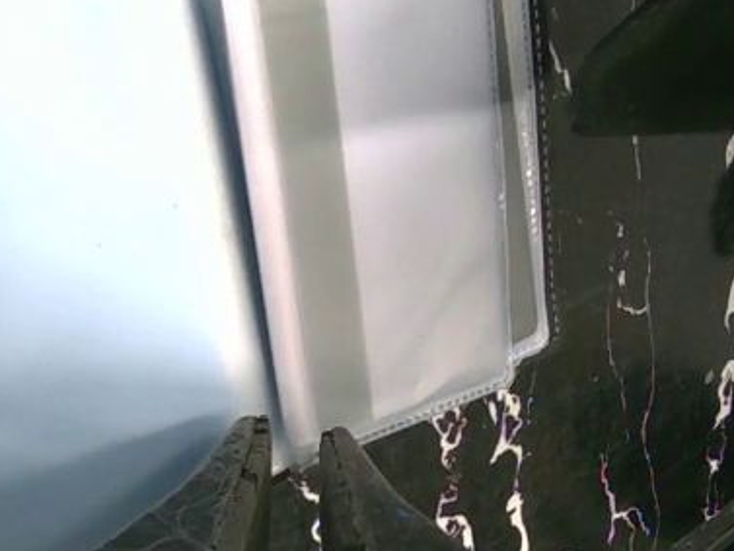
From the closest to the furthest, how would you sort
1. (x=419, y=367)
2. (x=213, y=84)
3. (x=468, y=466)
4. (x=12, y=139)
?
(x=12, y=139), (x=213, y=84), (x=419, y=367), (x=468, y=466)

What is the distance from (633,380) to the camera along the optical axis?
0.253 m

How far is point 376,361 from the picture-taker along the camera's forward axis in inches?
6.44

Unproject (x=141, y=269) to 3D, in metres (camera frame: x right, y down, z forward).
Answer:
(-0.036, -0.001, 0.134)

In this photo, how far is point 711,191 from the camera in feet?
0.869

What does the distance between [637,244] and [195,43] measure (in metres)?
0.152

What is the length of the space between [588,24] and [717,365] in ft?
0.424

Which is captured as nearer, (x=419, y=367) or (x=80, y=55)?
(x=80, y=55)

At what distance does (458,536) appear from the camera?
0.211 metres

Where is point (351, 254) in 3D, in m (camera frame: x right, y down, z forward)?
(-0.003, -0.004, 0.158)

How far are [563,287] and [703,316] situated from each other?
0.076 m

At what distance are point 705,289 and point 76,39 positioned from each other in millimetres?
213

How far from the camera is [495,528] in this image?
0.220 m

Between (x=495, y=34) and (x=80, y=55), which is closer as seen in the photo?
(x=80, y=55)

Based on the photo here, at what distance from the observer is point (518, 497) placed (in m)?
0.224

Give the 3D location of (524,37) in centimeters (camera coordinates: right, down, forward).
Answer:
(3.2, -4.8, 18.0)

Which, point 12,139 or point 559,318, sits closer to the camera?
point 12,139

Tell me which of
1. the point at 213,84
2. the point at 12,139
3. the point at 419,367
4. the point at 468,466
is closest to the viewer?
the point at 12,139

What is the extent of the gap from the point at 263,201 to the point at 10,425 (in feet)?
0.183

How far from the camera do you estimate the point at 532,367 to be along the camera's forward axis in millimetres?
221

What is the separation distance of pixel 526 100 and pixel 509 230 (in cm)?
2.7

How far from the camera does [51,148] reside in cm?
12.3

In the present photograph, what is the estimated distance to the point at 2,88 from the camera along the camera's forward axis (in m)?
0.118
